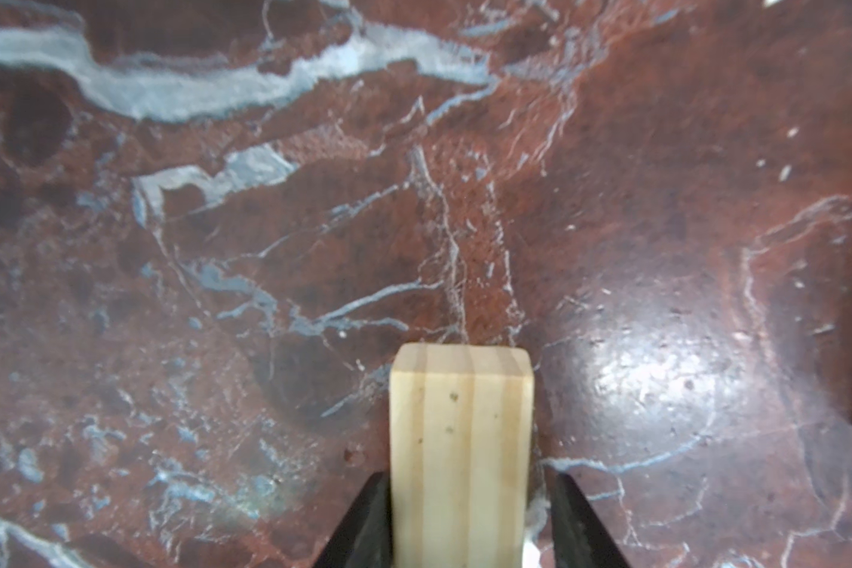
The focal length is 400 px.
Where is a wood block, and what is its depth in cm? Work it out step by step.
Pixel: (461, 404)
Edge pixels: (391, 484), (526, 489)
Apparent span = sqrt((526 - 391)^2 + (489 - 484)^2) = 135 px
Physical span: about 2.8 cm
Distance from the camera = focal length * physical span / apparent span = 400 * 2.8 / 135 = 8.3 cm
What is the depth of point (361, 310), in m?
0.093
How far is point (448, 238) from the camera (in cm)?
8.9
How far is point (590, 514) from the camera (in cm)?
7.8
